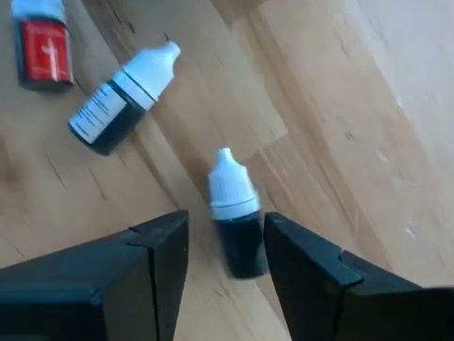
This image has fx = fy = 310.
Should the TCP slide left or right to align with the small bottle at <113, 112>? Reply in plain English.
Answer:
To line up with the small bottle at <113, 112>, the gripper must shift left.
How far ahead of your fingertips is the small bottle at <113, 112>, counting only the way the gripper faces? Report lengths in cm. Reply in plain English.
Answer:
Measured along the approach axis, the fingertips are short of the small bottle at <113, 112> by 1.0 cm.
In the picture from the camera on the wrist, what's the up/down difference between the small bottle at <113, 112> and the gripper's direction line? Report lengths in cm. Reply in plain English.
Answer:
In the wrist camera image, the vertical offset of the small bottle at <113, 112> from the gripper's pointing line is 3.8 cm up.
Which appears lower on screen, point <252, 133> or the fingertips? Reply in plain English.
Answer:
The fingertips are lower in the shot.
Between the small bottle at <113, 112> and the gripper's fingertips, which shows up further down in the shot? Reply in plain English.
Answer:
In the shot, the gripper's fingertips appear further down.
